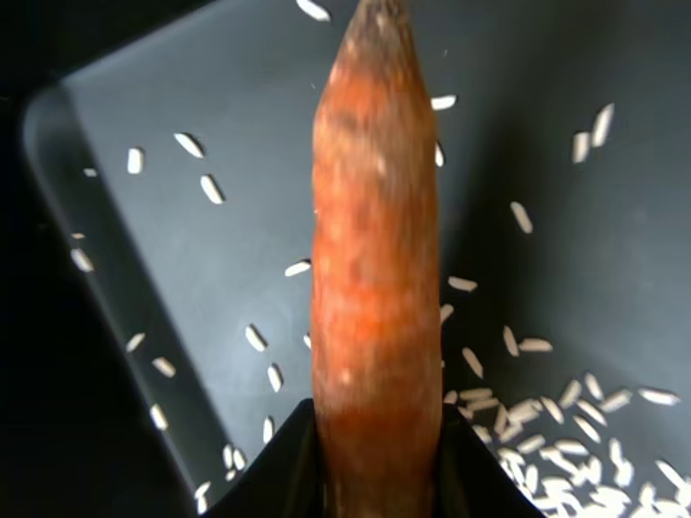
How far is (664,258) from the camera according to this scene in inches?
3.40

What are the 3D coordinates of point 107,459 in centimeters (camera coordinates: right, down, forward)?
(-6.3, 5.4, 12.8)

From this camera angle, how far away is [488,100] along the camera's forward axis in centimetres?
8.8

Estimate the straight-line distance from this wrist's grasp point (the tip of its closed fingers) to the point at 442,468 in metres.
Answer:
0.026

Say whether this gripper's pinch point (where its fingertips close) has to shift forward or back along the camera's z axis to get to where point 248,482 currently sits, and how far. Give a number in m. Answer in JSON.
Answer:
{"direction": "back", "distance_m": 0.032}

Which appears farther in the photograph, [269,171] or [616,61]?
[269,171]

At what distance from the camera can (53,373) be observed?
0.119 m

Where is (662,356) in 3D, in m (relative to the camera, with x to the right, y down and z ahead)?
(0.065, 0.020, 0.091)

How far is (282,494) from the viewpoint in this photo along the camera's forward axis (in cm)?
6.1

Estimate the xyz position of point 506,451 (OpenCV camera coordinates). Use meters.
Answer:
(0.037, 0.045, 0.106)

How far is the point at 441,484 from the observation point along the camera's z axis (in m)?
0.071

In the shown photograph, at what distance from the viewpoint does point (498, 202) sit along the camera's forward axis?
9.2cm

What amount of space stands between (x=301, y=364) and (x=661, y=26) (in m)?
0.101

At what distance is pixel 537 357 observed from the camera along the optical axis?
9.8 cm

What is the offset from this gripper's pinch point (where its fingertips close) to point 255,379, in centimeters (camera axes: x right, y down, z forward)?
(-2.9, -0.3, 2.6)

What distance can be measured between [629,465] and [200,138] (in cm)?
12.0

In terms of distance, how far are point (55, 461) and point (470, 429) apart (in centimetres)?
10.2

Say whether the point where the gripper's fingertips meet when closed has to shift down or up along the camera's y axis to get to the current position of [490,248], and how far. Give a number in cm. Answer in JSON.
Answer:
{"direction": "up", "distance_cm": 3.6}

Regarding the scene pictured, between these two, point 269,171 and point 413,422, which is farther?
point 269,171

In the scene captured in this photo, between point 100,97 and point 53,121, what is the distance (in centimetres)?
1.5

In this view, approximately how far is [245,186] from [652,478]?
0.367 ft

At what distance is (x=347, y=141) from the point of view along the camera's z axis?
0.067 meters

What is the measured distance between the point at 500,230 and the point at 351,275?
0.132ft

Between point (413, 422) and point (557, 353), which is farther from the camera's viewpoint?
point (557, 353)

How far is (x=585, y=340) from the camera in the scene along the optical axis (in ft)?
0.310
